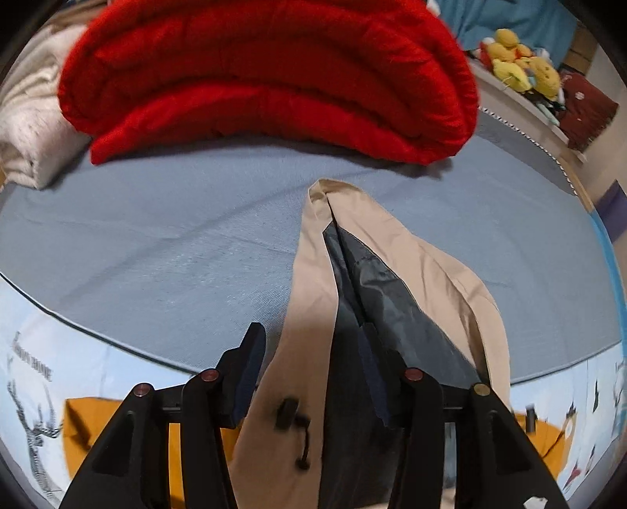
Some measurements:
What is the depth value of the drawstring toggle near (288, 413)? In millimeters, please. 117 millimeters
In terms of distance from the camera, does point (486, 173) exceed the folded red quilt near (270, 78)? Yep
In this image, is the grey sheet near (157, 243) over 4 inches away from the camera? Yep
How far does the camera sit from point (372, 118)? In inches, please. 9.1 inches
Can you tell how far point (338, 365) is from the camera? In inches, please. 5.9 inches
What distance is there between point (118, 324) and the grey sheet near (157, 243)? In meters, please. 0.091 meters
